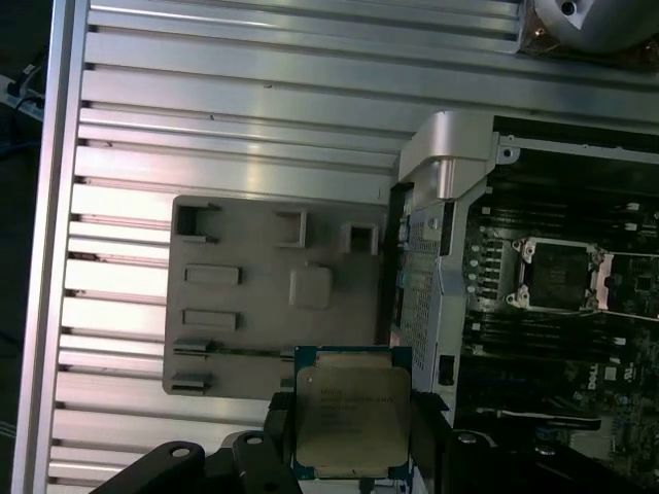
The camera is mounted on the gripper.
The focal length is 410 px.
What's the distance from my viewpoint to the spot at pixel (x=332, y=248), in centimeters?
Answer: 42.4cm
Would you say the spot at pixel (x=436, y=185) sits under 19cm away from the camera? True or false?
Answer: false
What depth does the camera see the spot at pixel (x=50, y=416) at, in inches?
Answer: 16.7in
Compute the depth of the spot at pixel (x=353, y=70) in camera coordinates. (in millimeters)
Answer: 430mm
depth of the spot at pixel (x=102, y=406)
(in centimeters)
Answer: 42.8cm
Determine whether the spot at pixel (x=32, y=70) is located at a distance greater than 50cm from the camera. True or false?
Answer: true
